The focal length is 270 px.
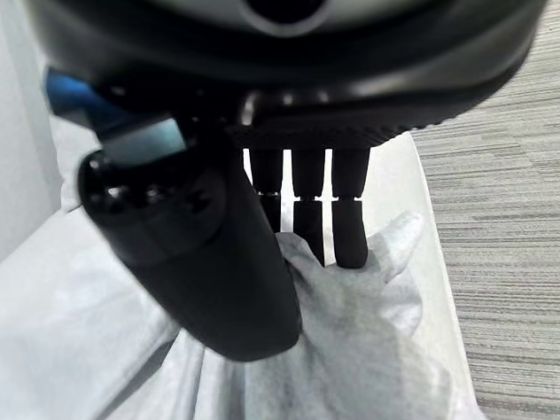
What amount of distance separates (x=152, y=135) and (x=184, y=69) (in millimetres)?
14

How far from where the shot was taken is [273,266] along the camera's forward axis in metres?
0.07

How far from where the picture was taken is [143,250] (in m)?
0.06

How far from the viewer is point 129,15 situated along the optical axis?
0.05 m

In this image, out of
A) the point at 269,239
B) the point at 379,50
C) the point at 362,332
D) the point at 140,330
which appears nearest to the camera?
the point at 379,50

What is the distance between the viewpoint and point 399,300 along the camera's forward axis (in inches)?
5.52

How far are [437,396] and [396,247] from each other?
62mm

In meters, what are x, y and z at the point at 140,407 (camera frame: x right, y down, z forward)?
(-0.080, 0.113, 0.149)

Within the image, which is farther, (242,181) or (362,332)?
(362,332)

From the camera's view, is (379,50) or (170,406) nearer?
(379,50)

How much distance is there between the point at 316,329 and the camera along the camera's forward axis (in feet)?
0.35

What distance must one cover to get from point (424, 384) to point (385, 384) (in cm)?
1.3

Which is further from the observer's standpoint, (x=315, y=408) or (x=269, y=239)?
(x=315, y=408)

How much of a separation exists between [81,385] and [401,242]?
0.778ft

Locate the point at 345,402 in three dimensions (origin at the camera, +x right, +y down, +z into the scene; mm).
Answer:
(26, 76, 103)

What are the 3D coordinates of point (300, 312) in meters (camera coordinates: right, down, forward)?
(0.007, 0.037, 0.095)

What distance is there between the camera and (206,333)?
7.6 centimetres

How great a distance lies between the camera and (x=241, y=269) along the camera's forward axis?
0.07m

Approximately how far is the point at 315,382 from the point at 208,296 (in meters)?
0.08

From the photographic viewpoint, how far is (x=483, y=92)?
0.06 m

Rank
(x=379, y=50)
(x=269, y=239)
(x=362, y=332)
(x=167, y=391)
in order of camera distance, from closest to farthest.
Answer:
(x=379, y=50), (x=269, y=239), (x=362, y=332), (x=167, y=391)

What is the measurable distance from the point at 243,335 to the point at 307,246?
5.0 cm

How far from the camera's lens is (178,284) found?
0.07 meters
